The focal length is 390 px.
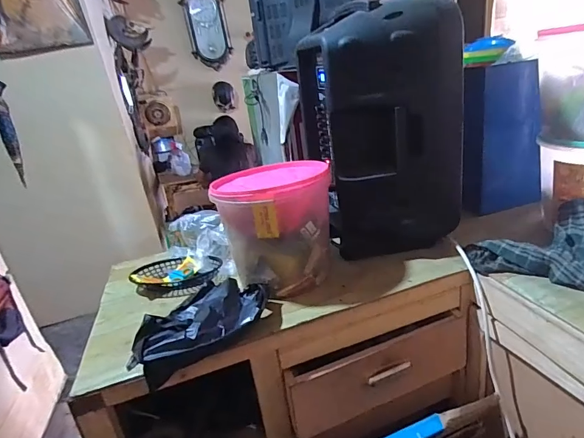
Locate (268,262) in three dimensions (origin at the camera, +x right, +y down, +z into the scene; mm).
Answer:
(-45, 92, 826)

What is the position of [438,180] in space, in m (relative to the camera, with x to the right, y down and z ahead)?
(0.339, -0.090, 0.864)

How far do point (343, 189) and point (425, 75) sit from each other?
0.302 metres

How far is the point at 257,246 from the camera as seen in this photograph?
826mm

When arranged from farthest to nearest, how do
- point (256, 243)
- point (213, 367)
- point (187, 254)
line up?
point (187, 254) → point (256, 243) → point (213, 367)

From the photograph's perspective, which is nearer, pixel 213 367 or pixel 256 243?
pixel 213 367

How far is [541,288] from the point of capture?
0.709 meters

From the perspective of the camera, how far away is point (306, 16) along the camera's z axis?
1.398 meters

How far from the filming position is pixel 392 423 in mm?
902

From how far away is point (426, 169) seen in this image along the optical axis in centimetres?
85.8

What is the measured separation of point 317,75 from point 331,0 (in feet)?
1.767

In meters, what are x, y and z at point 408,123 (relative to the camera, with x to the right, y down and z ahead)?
(0.247, -0.204, 0.799)

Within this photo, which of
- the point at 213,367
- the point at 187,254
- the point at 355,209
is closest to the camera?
the point at 213,367

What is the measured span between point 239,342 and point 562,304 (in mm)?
588

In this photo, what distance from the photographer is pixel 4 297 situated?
170.2cm

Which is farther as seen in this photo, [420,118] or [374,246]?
[374,246]

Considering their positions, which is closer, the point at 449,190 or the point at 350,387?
the point at 350,387

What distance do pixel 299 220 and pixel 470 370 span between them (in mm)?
565

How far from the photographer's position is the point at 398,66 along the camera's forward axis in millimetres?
790

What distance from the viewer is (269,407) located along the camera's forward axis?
78.3cm

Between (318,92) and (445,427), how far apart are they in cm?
77.9

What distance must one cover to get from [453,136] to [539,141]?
274mm

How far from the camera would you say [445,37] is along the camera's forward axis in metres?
0.756
